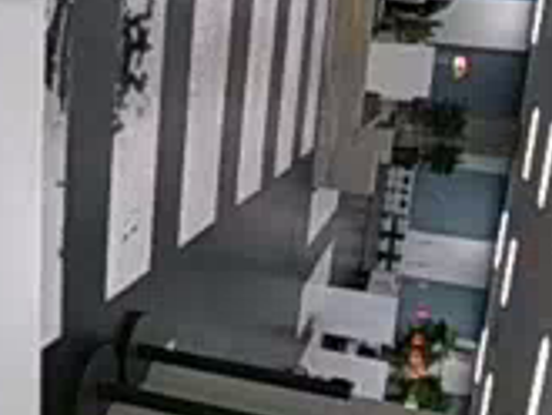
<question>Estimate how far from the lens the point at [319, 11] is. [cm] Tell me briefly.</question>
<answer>587 centimetres or so.</answer>
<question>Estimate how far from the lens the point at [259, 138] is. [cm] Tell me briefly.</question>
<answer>450 centimetres or so.</answer>
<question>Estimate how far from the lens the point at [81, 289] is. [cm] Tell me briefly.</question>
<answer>243 centimetres or so.</answer>
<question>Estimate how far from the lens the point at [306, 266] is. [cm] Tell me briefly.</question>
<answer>722 centimetres or so.</answer>
